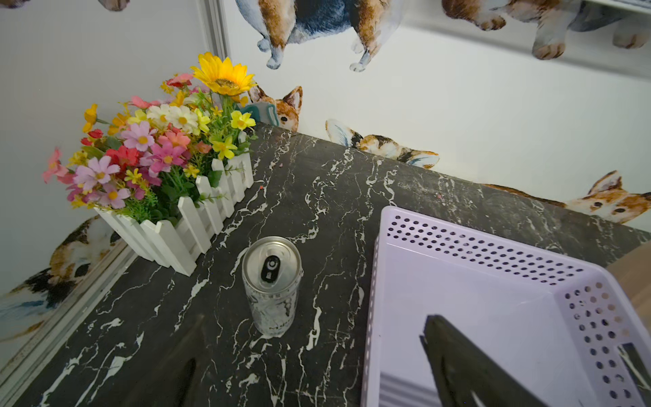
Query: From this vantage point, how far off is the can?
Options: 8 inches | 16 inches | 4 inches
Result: 8 inches
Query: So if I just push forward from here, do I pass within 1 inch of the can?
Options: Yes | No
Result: No
